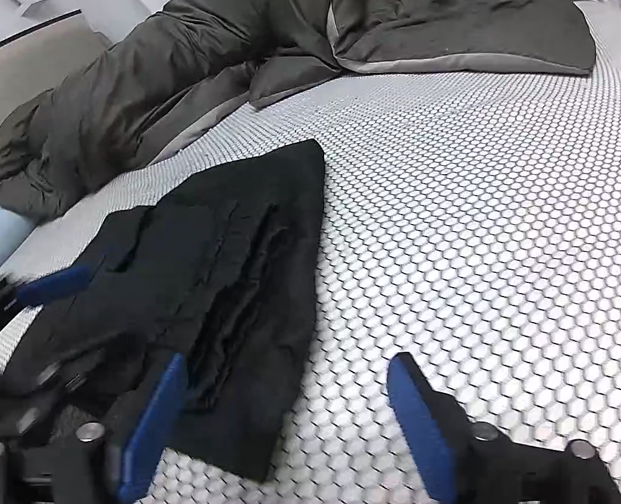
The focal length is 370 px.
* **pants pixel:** <234, 262>
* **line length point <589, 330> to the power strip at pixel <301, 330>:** no power strip in this image
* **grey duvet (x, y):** <210, 54>
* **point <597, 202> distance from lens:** 222 mm
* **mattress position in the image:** <538, 215>
